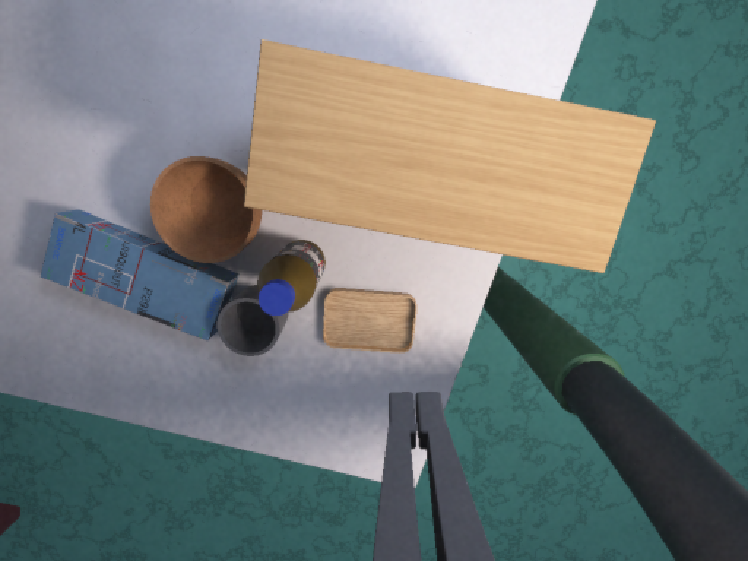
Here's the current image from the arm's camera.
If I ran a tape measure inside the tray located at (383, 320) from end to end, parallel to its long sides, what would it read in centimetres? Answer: around 11 centimetres
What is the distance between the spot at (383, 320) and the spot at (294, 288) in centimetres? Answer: around 17 centimetres
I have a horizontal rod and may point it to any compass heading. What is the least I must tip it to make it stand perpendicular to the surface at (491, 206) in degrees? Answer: around 90 degrees
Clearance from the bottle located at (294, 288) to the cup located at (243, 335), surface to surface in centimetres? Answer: around 2 centimetres
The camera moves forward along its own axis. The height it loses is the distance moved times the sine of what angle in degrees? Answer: around 75 degrees
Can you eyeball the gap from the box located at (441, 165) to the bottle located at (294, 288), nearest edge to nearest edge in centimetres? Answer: around 6 centimetres
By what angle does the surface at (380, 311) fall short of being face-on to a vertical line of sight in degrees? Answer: around 0 degrees
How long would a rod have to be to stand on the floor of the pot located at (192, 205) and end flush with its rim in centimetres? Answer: around 6 centimetres
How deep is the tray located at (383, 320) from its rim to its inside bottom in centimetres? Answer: around 1 centimetre
